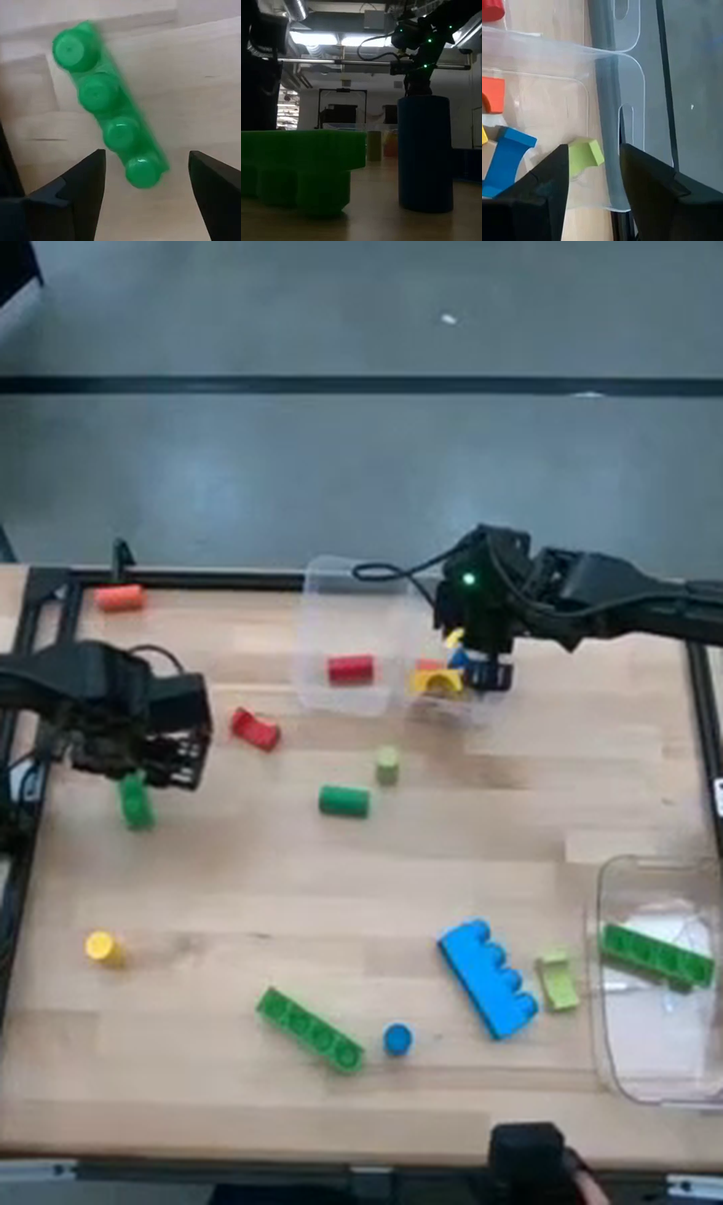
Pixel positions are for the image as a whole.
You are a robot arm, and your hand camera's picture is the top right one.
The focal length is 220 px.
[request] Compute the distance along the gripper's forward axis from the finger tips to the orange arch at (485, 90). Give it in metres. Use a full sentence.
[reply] Along where the gripper points, the separation between its tips and the orange arch at (485, 90) is 0.080 m.
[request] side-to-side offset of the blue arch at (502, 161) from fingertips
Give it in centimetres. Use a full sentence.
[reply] Compared with the fingertips, the blue arch at (502, 161) sits off to the side by 7.2 cm to the left.
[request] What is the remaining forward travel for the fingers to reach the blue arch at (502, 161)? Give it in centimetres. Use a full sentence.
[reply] For the fingertips to be even with the blue arch at (502, 161), the arm must advance 7.2 cm.
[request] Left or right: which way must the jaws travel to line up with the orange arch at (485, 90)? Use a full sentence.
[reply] In this image, the orange arch at (485, 90) sits on the gripper's left.
